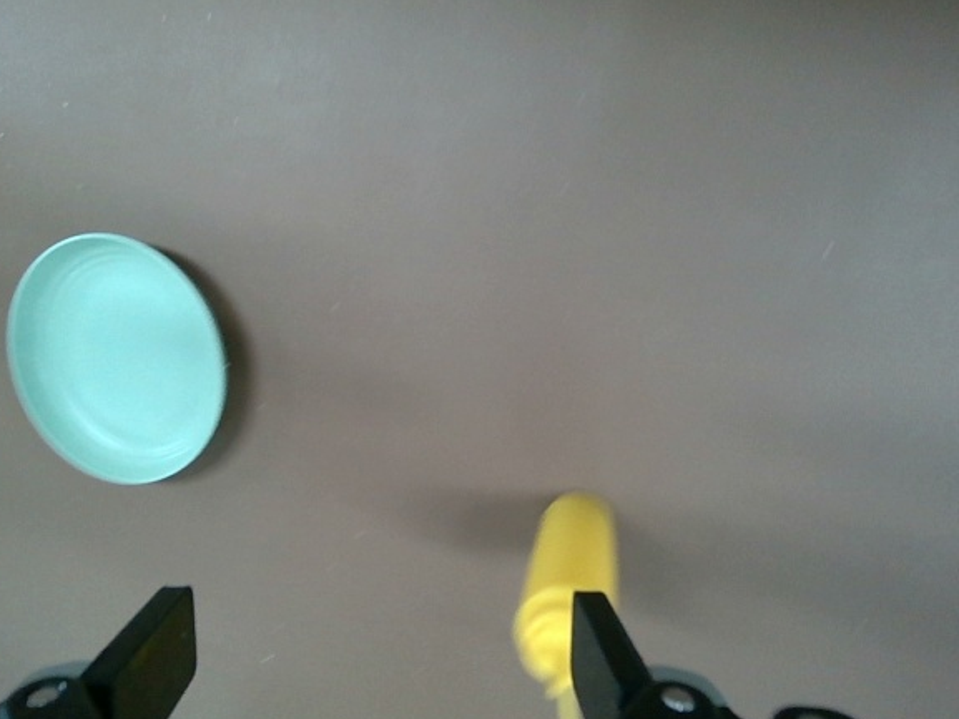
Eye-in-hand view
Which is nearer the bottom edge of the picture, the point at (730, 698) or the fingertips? the point at (730, 698)
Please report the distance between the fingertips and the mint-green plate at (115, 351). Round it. 44cm
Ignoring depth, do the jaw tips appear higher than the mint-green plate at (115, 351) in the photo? no
